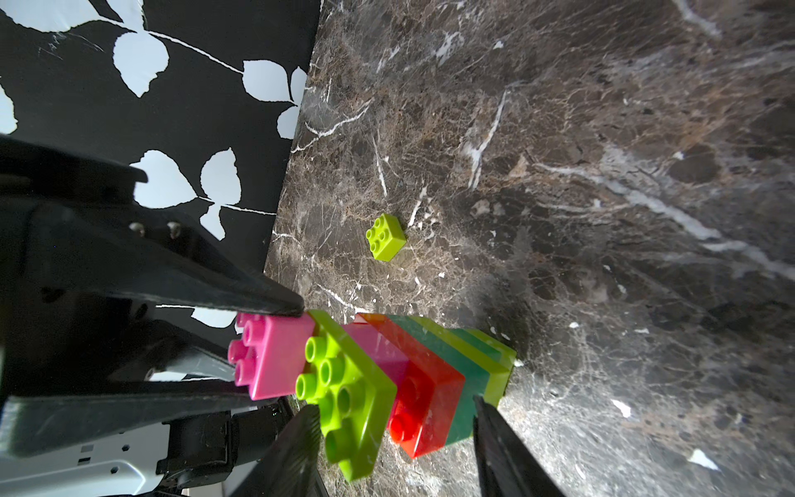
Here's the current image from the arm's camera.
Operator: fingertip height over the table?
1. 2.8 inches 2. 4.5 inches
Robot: 2
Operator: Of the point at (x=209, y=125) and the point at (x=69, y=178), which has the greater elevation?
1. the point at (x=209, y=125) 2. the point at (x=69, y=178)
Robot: 2
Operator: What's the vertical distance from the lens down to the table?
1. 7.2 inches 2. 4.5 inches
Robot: 1
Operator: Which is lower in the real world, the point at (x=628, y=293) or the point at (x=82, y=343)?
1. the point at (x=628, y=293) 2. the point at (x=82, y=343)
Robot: 1
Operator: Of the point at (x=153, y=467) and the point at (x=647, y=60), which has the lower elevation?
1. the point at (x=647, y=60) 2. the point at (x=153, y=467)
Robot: 1
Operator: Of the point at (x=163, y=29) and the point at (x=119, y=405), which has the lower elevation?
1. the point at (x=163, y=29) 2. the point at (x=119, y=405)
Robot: 2
